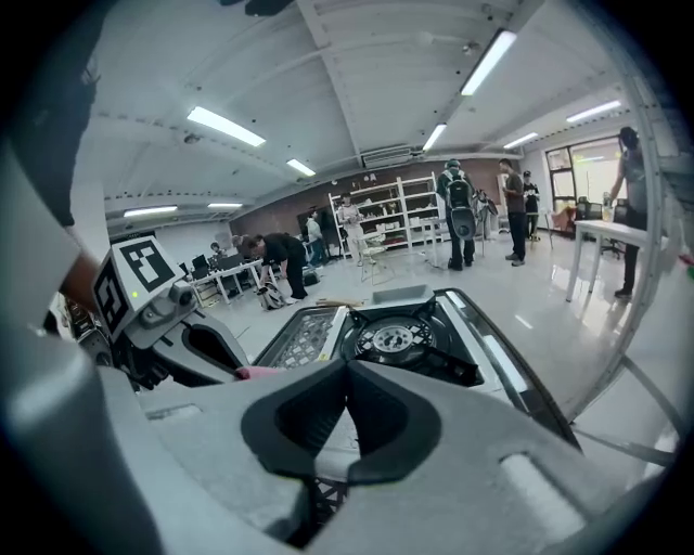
From where the camera is, is the surface at (411, 235) the more distant one compared to the burner at pixel (407, 341)?
A) No
B) Yes
B
How far from the camera would you say the surface at (398, 272) is?
A) 278 centimeters
B) 2617 centimeters
C) 1239 centimeters
D) 587 centimeters
A
What is the depth value of the surface at (409, 242)?
A) 431 centimeters
B) 755 centimeters
A
Out of the surface at (484, 280) and the surface at (397, 140), which is closer in?
A) the surface at (397, 140)
B) the surface at (484, 280)
B
How far away does the surface at (333, 169) sit from the point where this was shot?
A) 414 centimeters
B) 726 centimeters
A
